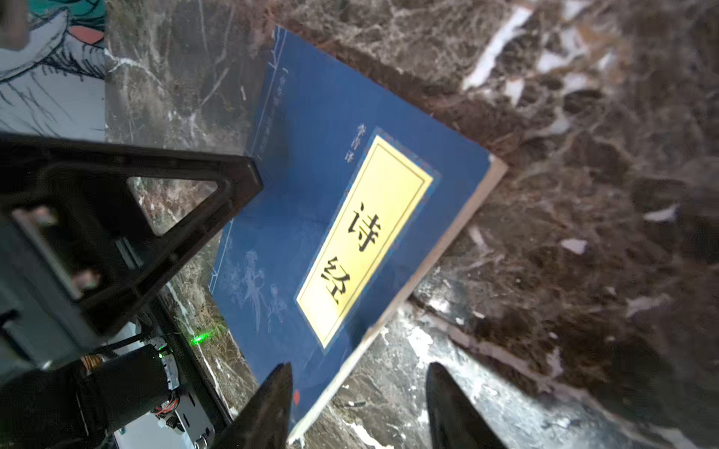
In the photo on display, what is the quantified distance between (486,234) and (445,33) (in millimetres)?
73

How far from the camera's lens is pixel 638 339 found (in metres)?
0.076

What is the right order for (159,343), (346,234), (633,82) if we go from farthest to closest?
(159,343) → (346,234) → (633,82)

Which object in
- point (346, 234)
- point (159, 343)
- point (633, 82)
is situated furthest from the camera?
point (159, 343)

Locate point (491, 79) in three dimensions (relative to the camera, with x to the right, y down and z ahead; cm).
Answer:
(4.7, -5.1, 8.9)

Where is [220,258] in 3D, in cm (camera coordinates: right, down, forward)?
(-11.0, 2.0, 20.4)

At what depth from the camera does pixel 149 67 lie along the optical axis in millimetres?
240

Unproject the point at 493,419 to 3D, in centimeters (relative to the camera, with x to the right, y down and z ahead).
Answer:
(5.6, 7.2, 10.3)

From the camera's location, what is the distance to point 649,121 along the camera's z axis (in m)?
0.069

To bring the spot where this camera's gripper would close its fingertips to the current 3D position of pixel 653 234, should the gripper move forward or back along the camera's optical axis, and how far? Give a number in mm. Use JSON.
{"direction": "back", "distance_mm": 23}

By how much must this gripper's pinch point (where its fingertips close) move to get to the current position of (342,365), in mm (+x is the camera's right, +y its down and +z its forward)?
(-6, 13, 35)

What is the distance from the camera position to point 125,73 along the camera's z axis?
27.5 centimetres

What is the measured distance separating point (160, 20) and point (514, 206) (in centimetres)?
30.5

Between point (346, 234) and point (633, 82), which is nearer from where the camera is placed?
point (633, 82)

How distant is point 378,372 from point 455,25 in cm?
14.8

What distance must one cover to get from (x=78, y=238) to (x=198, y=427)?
0.279 meters

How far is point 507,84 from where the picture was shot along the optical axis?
0.086 m

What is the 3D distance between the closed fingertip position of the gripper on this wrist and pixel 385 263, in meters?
0.042

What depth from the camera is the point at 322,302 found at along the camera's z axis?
133 millimetres

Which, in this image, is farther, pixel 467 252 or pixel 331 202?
pixel 331 202

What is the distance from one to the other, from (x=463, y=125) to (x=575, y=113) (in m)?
0.033

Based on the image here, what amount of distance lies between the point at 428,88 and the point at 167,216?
10.95 inches

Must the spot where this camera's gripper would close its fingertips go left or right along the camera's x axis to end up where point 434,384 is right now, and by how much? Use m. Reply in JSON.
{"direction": "right", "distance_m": 0.026}

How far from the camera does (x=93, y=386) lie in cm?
23.0

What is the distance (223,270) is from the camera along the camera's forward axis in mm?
202

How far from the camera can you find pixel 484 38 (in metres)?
0.088

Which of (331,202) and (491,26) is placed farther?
(331,202)
